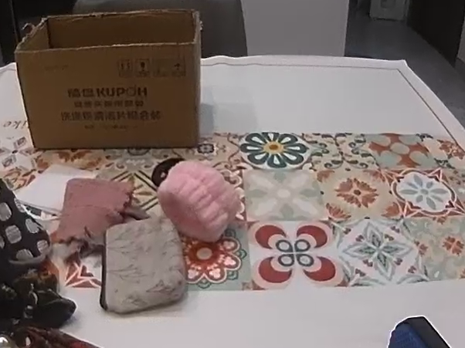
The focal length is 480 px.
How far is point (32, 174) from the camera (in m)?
0.600
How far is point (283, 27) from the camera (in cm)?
168.1
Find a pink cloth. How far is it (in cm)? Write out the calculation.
Position in the image: (200, 203)
Endpoints: (168, 175), (227, 226)
Size in the image = sqrt((227 - 168)^2 + (226 - 175)^2) = 78 px
Actual size ≈ 7.7 cm
Depth = focal length * actual size / size in the image = 480 * 7.7 / 78 = 47.4 cm
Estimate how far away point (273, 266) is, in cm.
45.6
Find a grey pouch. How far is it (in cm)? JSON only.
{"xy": [144, 258], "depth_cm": 44.3}
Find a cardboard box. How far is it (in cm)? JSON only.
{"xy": [101, 81], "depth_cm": 57.4}
